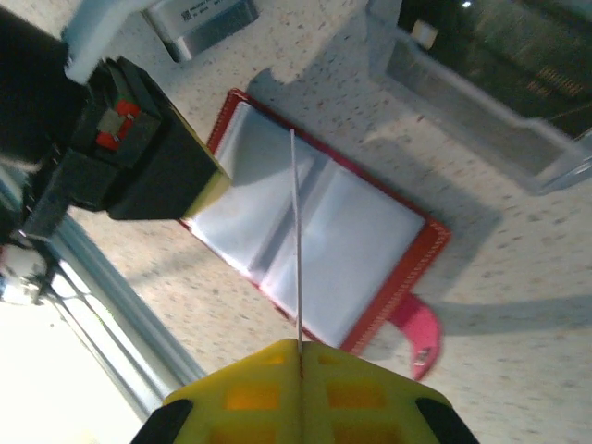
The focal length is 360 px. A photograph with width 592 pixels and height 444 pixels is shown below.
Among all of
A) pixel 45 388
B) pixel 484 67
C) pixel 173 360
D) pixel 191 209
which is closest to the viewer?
pixel 484 67

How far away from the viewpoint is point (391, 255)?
193 millimetres

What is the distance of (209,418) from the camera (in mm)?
58

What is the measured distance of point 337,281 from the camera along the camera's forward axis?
0.209 m

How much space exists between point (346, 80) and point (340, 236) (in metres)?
0.086

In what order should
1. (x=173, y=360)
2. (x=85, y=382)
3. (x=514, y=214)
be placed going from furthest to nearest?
(x=85, y=382)
(x=173, y=360)
(x=514, y=214)

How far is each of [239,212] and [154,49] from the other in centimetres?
14.0

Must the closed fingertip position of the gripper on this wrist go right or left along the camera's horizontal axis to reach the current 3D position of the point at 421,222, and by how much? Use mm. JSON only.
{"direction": "right", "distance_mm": 62}

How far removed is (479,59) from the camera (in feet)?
0.468

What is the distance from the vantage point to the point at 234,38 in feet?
0.753

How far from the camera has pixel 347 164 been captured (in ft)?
0.664

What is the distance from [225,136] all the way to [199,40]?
8.9 cm

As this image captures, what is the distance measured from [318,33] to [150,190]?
12.7 cm

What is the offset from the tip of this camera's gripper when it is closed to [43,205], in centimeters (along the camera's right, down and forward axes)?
(-9.7, -4.2, 4.2)

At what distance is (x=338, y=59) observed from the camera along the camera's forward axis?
0.200 m

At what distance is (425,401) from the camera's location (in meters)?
0.061

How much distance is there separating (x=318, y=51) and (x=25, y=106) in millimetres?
145

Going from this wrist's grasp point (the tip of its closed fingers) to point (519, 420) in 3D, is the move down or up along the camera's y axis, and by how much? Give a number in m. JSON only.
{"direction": "down", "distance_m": 0.064}

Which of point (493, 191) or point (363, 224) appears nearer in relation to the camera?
point (493, 191)

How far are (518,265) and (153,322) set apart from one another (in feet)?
0.880

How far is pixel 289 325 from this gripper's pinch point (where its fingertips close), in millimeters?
148

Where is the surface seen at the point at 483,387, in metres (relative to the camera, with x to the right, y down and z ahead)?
(0.097, 0.085, 0.188)

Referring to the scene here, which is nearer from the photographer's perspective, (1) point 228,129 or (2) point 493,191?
(2) point 493,191

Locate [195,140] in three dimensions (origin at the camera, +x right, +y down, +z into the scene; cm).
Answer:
(-4.9, -4.2, 17.6)

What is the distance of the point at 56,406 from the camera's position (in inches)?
15.54

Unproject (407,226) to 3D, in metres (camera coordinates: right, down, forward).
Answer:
(0.057, 0.000, 0.187)

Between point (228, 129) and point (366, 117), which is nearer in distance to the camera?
point (366, 117)
